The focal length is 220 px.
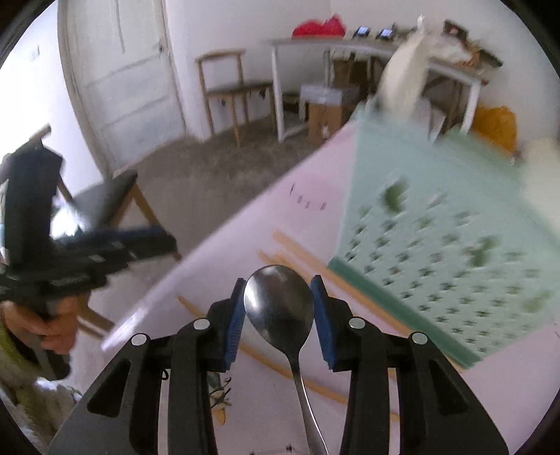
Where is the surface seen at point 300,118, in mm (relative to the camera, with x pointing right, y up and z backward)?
(200, 972, -1672)

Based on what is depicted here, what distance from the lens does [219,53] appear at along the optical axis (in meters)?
1.13

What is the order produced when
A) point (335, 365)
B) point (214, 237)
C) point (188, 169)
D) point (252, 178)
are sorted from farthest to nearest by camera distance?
point (188, 169) → point (252, 178) → point (214, 237) → point (335, 365)

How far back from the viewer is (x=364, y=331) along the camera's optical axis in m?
0.07

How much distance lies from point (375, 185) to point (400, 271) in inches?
2.70

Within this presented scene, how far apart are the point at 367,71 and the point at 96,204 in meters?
2.17

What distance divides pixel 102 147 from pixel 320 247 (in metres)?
1.87

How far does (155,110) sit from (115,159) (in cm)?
52.0

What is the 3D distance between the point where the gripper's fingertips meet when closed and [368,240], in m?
0.07

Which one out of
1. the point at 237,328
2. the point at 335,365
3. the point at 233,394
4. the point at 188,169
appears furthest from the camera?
the point at 188,169

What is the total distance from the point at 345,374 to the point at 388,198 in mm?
126

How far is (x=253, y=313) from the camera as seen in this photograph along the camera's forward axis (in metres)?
0.10

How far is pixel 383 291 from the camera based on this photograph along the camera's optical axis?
0.531ft

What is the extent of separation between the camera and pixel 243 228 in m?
0.24

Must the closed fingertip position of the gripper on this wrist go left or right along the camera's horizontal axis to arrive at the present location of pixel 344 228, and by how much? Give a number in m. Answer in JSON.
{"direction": "right", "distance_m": 0.052}

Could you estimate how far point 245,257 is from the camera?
0.683 feet

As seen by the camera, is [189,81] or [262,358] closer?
[262,358]

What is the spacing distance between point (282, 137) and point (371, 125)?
1.43 meters

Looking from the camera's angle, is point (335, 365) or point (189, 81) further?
point (189, 81)

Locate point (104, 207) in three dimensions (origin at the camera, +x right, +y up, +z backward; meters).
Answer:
(-0.367, 0.050, -0.347)

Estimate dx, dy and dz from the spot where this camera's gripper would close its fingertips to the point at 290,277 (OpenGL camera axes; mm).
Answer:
(6, 13, 24)

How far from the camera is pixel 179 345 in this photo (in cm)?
6.3

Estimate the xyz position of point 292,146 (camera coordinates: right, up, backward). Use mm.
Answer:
(100, 560, -1340)

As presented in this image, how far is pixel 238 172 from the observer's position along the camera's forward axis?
45.57 inches

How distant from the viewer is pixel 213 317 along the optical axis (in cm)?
8.4

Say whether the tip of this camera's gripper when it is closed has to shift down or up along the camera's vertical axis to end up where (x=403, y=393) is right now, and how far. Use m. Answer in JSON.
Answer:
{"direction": "down", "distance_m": 0.020}

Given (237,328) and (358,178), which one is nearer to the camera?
(237,328)
